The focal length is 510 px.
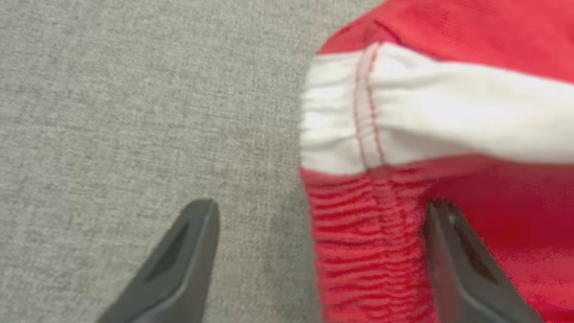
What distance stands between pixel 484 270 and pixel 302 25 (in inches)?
5.23

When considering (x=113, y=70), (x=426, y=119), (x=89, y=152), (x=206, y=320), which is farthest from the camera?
(x=113, y=70)

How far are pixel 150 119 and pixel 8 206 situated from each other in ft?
0.145

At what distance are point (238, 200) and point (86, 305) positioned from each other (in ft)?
0.150

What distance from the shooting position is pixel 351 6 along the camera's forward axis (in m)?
0.206

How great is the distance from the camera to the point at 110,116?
0.150 m

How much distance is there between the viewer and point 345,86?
94mm

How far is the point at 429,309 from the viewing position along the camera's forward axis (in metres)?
0.096

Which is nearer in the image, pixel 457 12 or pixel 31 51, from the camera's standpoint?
pixel 457 12

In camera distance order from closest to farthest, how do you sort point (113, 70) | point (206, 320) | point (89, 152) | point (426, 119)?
point (426, 119) < point (206, 320) < point (89, 152) < point (113, 70)

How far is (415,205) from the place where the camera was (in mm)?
93

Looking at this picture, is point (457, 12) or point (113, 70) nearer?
point (457, 12)

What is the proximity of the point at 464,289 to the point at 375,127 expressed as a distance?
0.029 metres

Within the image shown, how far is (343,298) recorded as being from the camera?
3.81 inches

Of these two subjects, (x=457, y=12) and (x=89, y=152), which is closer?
(x=457, y=12)

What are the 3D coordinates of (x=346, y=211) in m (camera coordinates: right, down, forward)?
(0.011, 0.009, 0.092)

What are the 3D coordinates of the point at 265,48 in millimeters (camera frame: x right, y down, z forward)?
(-7, -40, 180)

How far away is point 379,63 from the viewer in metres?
0.089

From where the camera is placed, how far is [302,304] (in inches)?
4.84

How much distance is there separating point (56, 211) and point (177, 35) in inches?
3.03

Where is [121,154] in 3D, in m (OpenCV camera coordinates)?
(-0.045, -0.002, 0.143)

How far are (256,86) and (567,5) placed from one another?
93mm

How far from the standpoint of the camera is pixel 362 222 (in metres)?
0.092
